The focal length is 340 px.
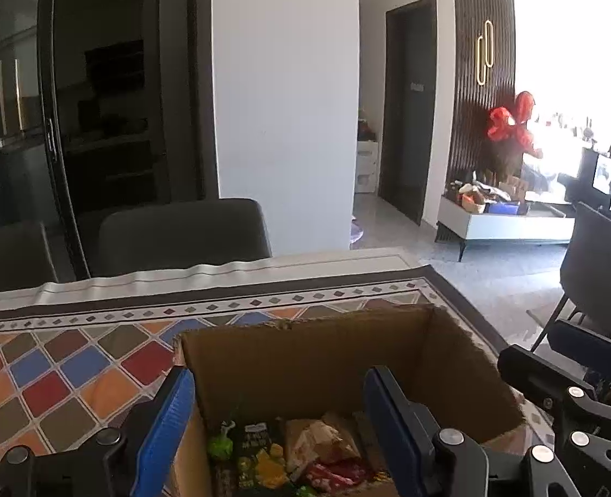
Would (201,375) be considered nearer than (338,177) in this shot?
Yes

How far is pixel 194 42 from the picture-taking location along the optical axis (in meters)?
1.07

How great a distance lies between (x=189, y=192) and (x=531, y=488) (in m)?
1.56

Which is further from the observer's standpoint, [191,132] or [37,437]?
[191,132]

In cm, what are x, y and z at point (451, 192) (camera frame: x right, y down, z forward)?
(111.8, -44.8, 237.7)

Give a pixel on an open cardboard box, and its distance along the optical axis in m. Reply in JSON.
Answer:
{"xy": [311, 357], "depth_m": 0.277}

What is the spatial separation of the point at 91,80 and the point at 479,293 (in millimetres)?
3752

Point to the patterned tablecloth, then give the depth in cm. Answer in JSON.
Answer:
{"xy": [28, 390], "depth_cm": 31.7}

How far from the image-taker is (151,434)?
2.61 inches

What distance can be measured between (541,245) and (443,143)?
149.7 centimetres

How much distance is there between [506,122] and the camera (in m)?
2.12

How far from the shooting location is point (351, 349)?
284 millimetres

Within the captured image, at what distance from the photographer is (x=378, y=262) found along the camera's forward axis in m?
0.69

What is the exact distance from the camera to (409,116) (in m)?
3.01

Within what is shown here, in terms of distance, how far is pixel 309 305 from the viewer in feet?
1.77

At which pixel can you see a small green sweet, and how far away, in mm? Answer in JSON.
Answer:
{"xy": [221, 444], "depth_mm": 261}

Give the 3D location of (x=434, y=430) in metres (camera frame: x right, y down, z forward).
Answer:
(0.035, 0.047, 0.074)

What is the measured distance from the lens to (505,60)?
6.711 ft

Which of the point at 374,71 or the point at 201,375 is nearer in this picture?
the point at 201,375

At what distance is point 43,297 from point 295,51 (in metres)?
1.20
